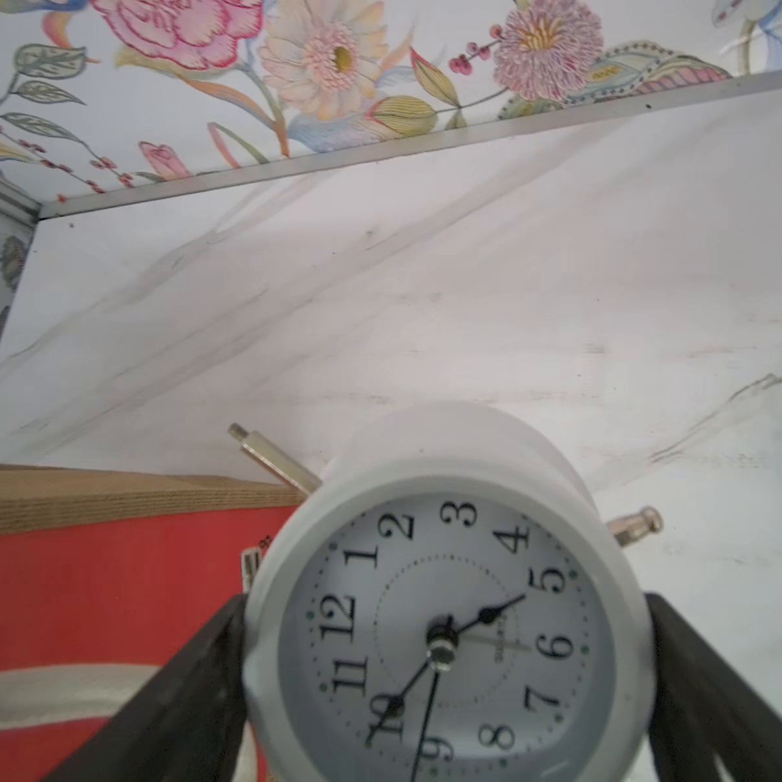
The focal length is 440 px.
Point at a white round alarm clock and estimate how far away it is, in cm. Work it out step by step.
Pixel: (449, 610)
Opposite edges: (249, 591), (642, 591)
Apparent size = 642 - 249 = 393 px
Physical size: about 7.6 cm
Depth = focal length * physical size / apparent size = 440 * 7.6 / 393 = 8.5 cm
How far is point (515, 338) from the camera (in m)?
0.35
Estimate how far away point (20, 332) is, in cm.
53.6
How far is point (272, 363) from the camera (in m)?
0.41
